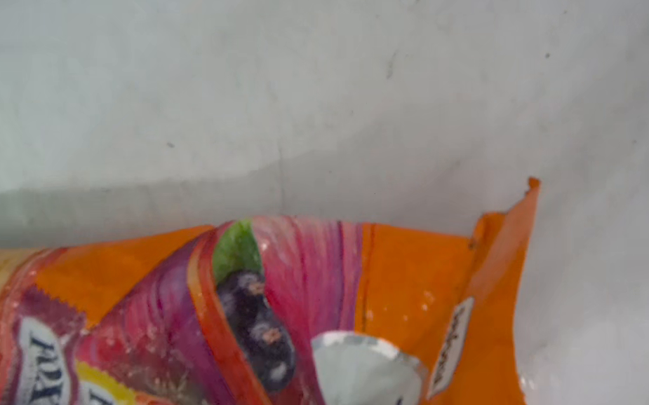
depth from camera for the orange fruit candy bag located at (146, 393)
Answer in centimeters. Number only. 9.4
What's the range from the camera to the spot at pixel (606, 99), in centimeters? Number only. 9.8
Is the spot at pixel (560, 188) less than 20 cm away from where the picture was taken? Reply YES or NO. YES.
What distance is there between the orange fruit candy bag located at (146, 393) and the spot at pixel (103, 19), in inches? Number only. 3.0
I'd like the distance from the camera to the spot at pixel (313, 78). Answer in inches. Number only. 4.2
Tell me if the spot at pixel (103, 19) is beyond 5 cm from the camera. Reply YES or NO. YES.
